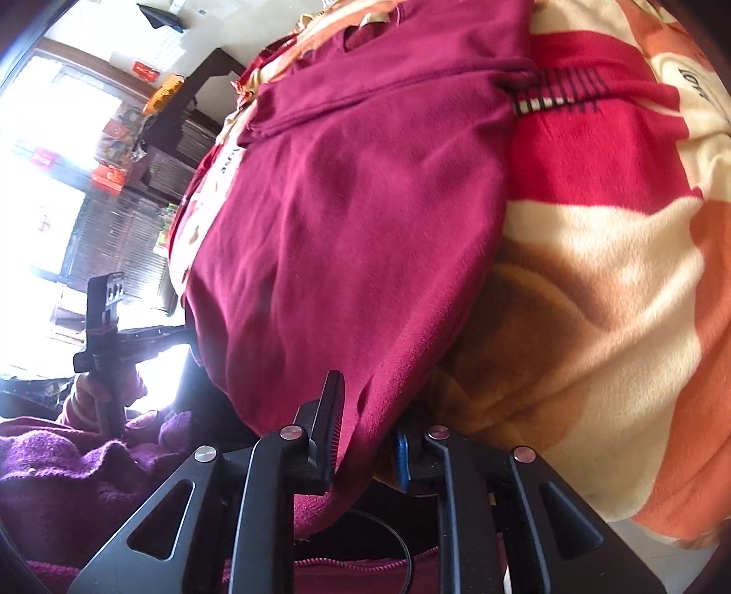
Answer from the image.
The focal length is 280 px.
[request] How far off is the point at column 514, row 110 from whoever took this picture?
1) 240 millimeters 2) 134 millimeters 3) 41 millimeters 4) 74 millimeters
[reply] 2) 134 millimeters
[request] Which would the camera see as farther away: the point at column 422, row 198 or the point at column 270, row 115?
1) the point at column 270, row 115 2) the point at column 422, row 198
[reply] 1) the point at column 270, row 115
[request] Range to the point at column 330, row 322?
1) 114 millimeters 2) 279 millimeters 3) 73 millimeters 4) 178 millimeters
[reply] 4) 178 millimeters
